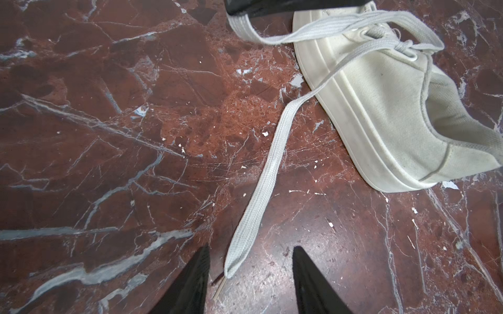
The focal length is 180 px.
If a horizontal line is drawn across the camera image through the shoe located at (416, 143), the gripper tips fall below it.
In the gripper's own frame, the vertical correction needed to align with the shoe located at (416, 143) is 3 centimetres up.
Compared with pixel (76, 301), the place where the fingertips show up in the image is higher.
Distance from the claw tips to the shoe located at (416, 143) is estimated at 17 centimetres.
